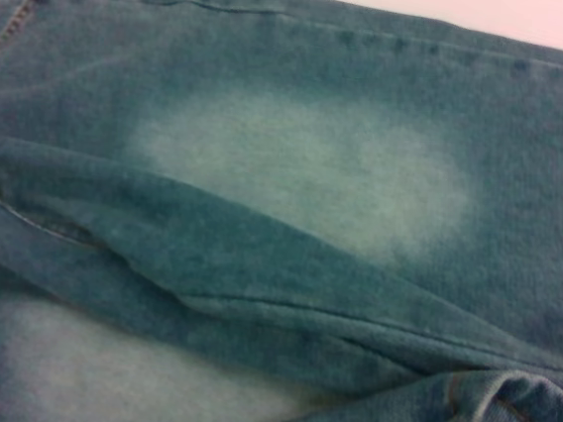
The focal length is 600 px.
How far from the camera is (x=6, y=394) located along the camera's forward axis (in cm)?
24.4

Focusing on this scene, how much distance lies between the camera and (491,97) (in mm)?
280

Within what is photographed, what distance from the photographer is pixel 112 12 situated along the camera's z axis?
34.9 centimetres

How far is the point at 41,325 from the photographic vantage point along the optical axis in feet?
0.847

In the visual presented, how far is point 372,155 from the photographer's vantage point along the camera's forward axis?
27.4cm

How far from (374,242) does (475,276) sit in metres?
0.043

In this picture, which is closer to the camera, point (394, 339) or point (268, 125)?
point (394, 339)

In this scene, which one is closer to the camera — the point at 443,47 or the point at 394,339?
the point at 394,339

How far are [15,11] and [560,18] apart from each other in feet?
0.986

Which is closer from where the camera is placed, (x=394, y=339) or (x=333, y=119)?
(x=394, y=339)

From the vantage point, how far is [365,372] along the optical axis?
0.221 meters

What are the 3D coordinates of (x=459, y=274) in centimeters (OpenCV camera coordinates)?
(7.0, 2.5, 23.6)

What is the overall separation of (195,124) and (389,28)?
111mm

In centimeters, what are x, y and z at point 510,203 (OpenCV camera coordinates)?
(9.6, -0.3, 25.0)

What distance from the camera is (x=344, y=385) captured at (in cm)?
22.1

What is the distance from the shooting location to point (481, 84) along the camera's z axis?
284 millimetres

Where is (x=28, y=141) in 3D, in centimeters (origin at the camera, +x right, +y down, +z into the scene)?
(-12.4, -3.4, 30.3)

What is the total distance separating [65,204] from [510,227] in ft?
0.637

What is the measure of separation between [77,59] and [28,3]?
0.061 meters

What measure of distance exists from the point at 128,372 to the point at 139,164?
0.099m

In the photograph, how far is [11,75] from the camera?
0.337 m
